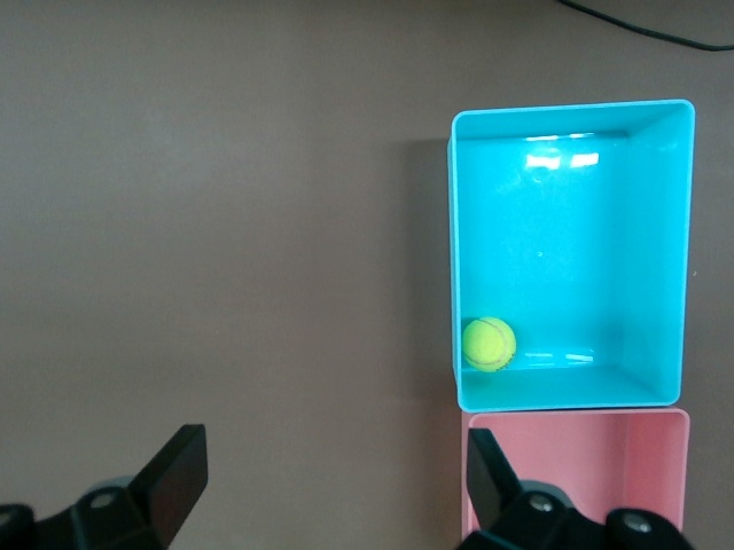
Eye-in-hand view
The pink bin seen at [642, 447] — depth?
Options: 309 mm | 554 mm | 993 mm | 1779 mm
554 mm
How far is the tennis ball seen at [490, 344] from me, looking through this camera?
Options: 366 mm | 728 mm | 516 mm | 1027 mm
516 mm
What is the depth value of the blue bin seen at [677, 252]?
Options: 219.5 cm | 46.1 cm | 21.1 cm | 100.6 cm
46.1 cm
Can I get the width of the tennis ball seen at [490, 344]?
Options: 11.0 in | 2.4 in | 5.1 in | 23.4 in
2.4 in
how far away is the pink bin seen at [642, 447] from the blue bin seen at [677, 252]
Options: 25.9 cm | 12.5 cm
25.9 cm
